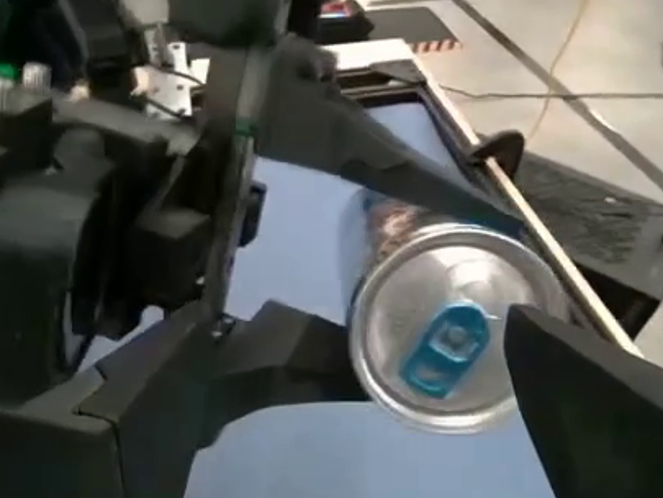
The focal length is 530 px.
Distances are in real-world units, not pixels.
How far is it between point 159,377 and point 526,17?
309.3cm

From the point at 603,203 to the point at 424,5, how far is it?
219.0 centimetres

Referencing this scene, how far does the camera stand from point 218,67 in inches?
5.65

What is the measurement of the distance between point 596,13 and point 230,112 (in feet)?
10.48

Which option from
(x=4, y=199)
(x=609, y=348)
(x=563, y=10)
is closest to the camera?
(x=609, y=348)

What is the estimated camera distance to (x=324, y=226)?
0.52m

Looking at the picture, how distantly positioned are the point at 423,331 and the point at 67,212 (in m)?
0.09

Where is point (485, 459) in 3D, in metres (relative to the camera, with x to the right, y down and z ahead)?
(0.105, 0.144, 0.367)

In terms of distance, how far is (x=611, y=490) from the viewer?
0.249 ft

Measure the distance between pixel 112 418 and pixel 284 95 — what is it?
107 millimetres

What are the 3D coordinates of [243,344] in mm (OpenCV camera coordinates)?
(-27, 29, 162)

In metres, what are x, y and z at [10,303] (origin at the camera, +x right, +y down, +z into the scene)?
(-0.065, 0.011, 0.106)

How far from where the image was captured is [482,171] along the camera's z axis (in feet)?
1.86

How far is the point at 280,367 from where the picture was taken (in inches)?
6.22

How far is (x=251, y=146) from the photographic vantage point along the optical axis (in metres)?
0.15

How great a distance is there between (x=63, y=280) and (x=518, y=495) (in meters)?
0.34

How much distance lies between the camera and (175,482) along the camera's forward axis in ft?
0.27

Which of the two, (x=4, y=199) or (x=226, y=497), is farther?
(x=226, y=497)

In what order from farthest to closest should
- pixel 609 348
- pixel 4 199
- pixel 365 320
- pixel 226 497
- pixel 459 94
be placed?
pixel 459 94 > pixel 226 497 > pixel 365 320 > pixel 4 199 > pixel 609 348

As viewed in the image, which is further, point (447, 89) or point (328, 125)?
point (447, 89)

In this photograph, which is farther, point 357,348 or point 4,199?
point 357,348

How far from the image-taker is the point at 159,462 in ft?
0.25

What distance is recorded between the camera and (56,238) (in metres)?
0.11
